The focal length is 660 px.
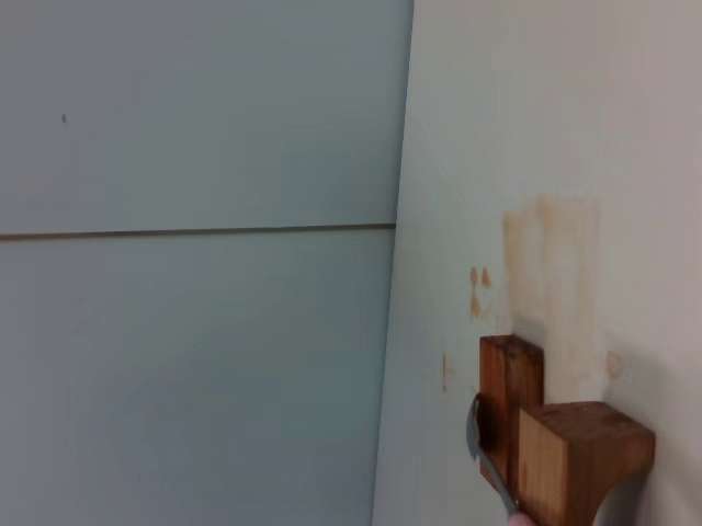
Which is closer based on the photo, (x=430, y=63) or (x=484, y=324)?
(x=484, y=324)

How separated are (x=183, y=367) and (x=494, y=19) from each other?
0.354 meters

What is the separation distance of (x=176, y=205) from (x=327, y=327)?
158 mm

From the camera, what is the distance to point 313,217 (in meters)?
0.530

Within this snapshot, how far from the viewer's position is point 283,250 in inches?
20.90

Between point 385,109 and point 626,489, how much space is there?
365 mm

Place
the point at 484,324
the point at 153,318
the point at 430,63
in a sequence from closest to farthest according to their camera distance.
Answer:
the point at 484,324
the point at 430,63
the point at 153,318

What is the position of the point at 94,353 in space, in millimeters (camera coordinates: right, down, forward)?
(-202, 68, 514)

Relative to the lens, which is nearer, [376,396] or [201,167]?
[201,167]

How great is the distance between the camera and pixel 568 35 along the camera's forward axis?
260mm

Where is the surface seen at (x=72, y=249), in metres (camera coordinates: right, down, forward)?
(-0.210, -0.011, 0.492)

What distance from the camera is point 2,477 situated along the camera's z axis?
0.522 m

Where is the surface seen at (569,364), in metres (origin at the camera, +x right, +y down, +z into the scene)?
(0.082, 0.039, 0.259)

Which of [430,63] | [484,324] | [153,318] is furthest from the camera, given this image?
[153,318]

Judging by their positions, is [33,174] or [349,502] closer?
[33,174]

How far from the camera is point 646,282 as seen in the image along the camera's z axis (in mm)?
213

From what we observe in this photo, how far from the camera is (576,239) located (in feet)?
0.835

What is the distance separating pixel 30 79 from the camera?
458 millimetres

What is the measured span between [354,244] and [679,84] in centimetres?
36.2

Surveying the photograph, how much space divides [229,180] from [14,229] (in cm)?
15.5

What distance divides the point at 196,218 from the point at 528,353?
0.306 metres

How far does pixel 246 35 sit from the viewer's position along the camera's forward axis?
19.16 inches

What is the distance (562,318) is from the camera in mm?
265
